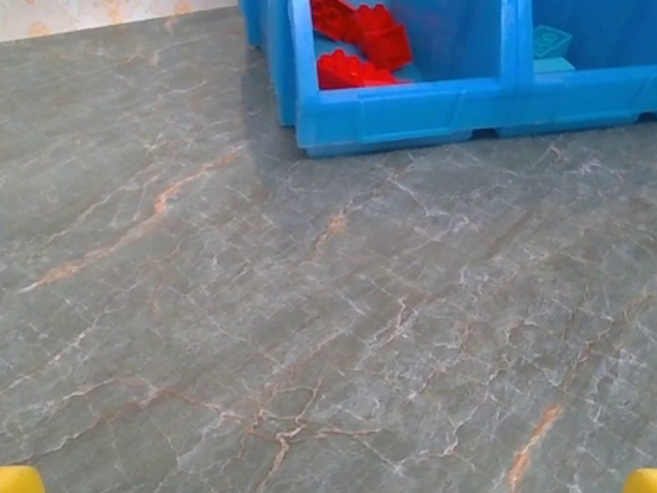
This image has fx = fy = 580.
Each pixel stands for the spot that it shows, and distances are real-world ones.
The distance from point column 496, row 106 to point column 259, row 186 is 17.4 centimetres.
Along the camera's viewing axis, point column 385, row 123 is 39.3 centimetres out.
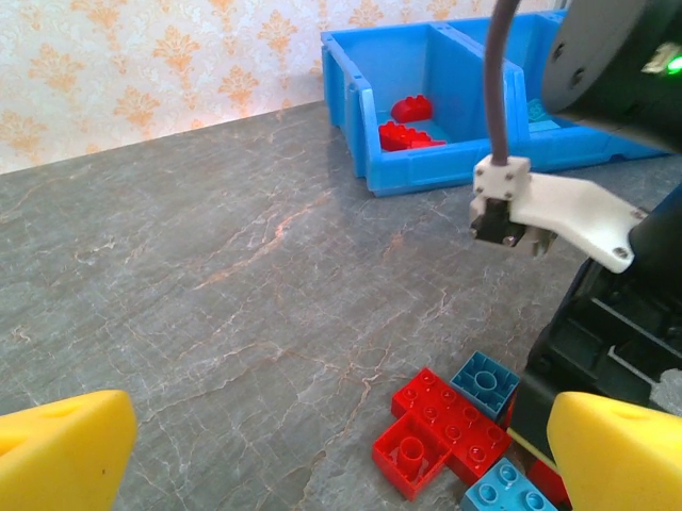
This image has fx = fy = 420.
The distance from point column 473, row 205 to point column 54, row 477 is 19.6 centimetres.
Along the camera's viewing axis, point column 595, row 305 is 16.5 centimetres out.
